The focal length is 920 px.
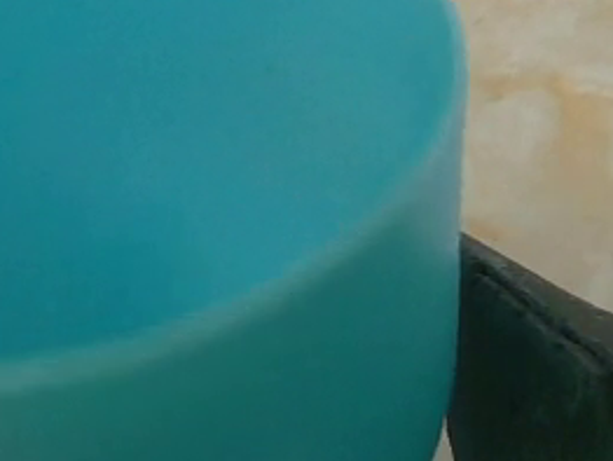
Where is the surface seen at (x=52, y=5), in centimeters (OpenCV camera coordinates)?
(-3.6, -3.2, 12.5)

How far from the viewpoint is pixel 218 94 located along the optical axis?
0.132 m

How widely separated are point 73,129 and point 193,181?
2.0 centimetres

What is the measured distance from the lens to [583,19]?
32.0 cm

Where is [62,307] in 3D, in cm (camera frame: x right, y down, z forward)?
(-3.9, 1.2, 14.2)

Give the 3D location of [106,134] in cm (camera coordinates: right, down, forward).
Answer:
(-3.0, -1.4, 13.5)

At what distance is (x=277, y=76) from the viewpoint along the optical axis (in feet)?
0.421

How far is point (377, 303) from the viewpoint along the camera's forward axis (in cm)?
8.3

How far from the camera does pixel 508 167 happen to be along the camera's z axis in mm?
291

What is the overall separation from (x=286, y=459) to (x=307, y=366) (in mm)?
11

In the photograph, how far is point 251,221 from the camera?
14.1cm

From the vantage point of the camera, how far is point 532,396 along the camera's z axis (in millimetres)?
113

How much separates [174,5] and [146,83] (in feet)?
0.041

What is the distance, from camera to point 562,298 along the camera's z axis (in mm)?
117

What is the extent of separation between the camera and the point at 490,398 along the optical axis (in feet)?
0.412

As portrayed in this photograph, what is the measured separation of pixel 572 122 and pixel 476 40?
5.4cm
